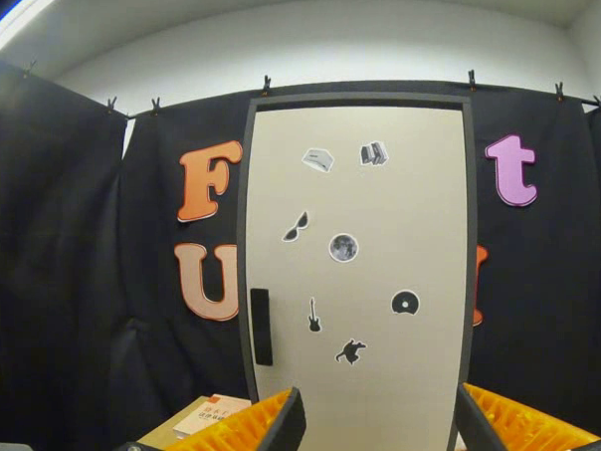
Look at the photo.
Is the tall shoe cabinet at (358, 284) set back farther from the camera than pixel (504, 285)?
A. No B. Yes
A
